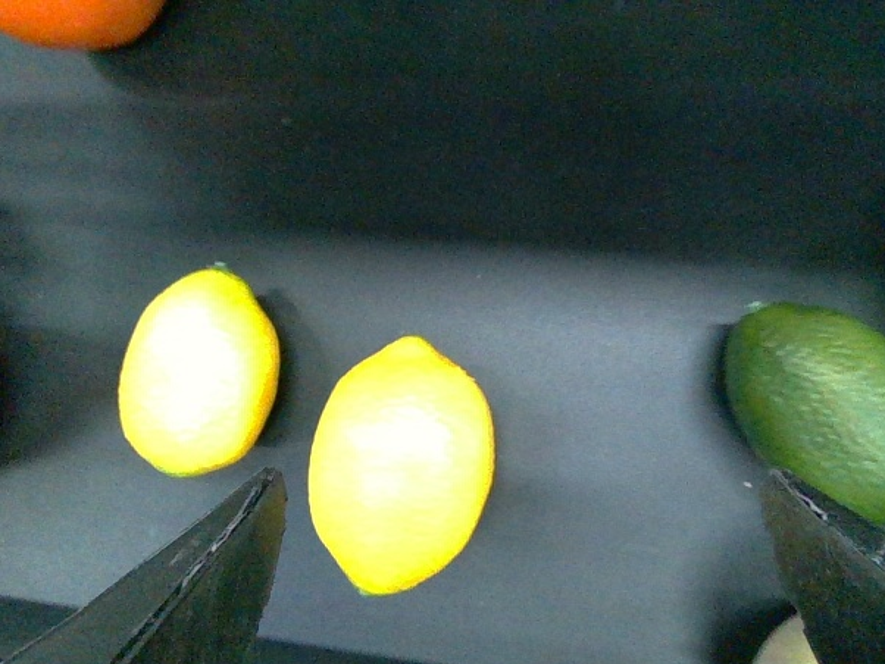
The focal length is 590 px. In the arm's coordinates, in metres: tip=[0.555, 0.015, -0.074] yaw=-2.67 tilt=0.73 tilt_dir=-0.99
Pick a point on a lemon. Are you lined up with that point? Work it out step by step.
Lemon: pixel (400, 463)
Where the gripper would land if lowered straight down: (522, 483)
Offset right in the image ≈ -0.039 m
Offset up in the image ≈ 0.007 m
Image right, in the arm's axes = (cos(yaw), sin(yaw)) = (cos(-2.67), sin(-2.67)) = (-0.891, -0.454)
Image up, in the arm's axes = (-sin(yaw), cos(yaw)) = (0.454, -0.891)
Move = offset right · image right + offset up · image up = -0.039 · (-0.891, -0.454) + 0.007 · (0.454, -0.891) = (0.038, 0.011) m
New position = tip + move = (0.555, 0.015) + (0.038, 0.011) = (0.593, 0.026) m
Distance to move = √(0.038² + 0.011²) = 0.040 m
Lined up (within 0.02 m)? 0.040 ≥ 0.02, so no
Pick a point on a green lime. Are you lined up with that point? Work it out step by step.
Green lime: pixel (831, 413)
Where the gripper would land if lowered straight down: (522, 483)
Offset right in the image ≈ 0.099 m
Offset up in the image ≈ 0.023 m
Image right, in the arm's axes = (cos(yaw), sin(yaw)) = (cos(-2.67), sin(-2.67)) = (-0.891, -0.454)
Image up, in the arm's axes = (-sin(yaw), cos(yaw)) = (0.454, -0.891)
Move = offset right · image right + offset up · image up = 0.099 · (-0.891, -0.454) + 0.023 · (0.454, -0.891) = (-0.078, -0.065) m
New position = tip + move = (0.555, 0.015) + (-0.078, -0.065) = (0.477, -0.050) m
Distance to move = √((-0.078)² + (-0.065)²) = 0.102 m
Lined up (within 0.02 m)? 0.102 ≥ 0.02, so no
